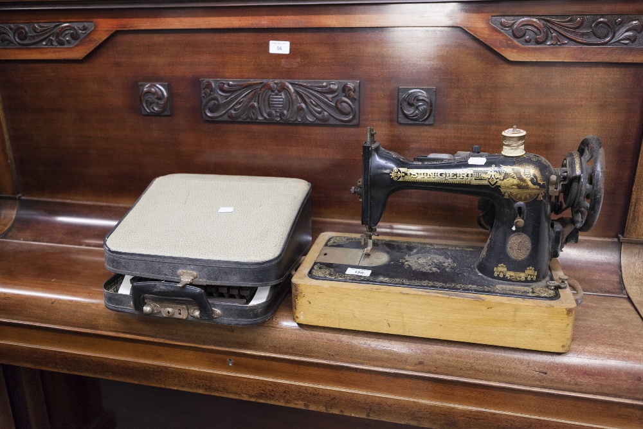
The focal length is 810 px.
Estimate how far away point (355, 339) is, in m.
1.255
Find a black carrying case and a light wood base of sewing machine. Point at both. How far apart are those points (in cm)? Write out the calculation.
Black carrying case: pixel (204, 236), depth ~ 132.9 cm
Light wood base of sewing machine: pixel (431, 312), depth ~ 122.4 cm
Difference across the image ~ 37.4 cm
Depth difference = 132.9 - 122.4 = 10.5 cm
Total distance = sqrt(difference across the image**2 + depth difference**2) = sqrt(37.4**2 + 10.5**2) = 38.8 cm
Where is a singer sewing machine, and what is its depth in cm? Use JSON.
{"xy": [460, 271], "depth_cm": 129.0}
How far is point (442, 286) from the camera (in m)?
1.239
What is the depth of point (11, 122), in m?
1.639
